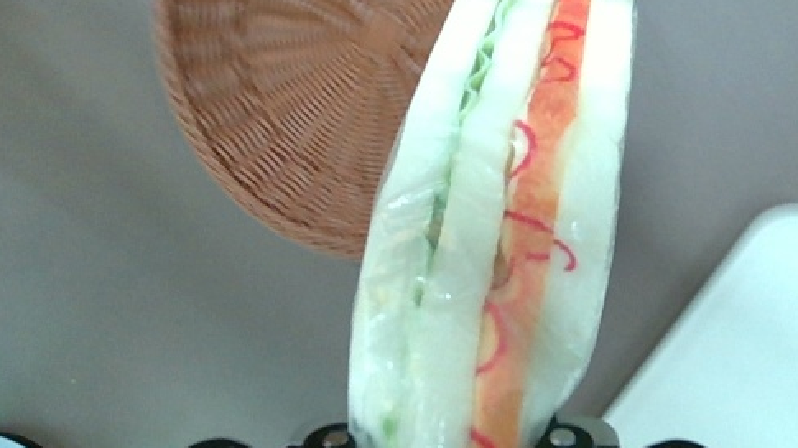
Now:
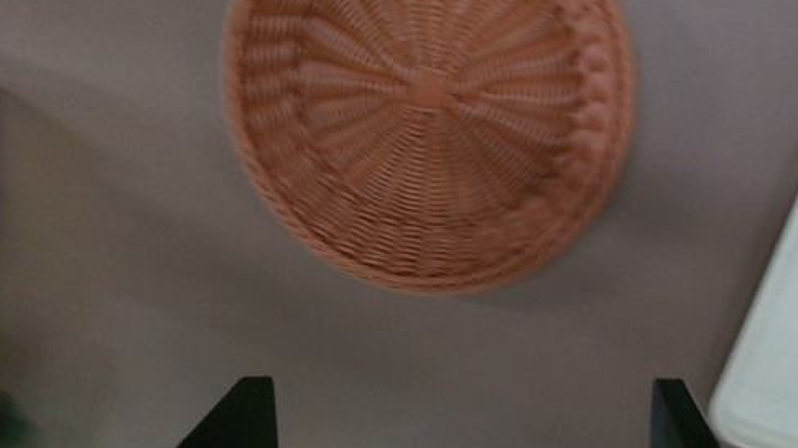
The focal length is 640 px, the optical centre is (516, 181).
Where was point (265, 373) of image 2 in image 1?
[127, 287]
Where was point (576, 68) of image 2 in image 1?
hidden
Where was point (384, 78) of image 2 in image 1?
[337, 9]
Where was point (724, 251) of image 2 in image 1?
[640, 290]
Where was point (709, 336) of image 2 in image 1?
[601, 374]
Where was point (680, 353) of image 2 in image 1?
hidden
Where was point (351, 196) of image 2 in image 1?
[268, 125]
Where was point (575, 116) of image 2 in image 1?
hidden
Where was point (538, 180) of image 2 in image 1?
hidden
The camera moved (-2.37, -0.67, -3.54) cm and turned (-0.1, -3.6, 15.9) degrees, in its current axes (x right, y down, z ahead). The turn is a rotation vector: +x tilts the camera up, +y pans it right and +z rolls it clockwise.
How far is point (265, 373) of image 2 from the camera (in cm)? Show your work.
In image 1: (127, 287)
Lens distortion: small
Corrected for the turn = (127, 287) rotated by (0.1, 3.6, -15.9) degrees = (221, 376)
Parallax in x = 221 − 265 = -44 px
Pixels from centre = 221 − 516 = -295 px
Depth = (focal length × move right − pixels from centre × move ahead) ÷ parallax = (640 × (-2.37) − (-295) × (-3.54)) ÷ (-44) = (-1516.8 − 1044.3) ÷ (-44) = -2561.1 ÷ (-44) = 58.2 cm
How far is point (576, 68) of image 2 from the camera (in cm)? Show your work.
In image 1: hidden, so can't triangulate
Depth by eye ≈ 45.7 cm
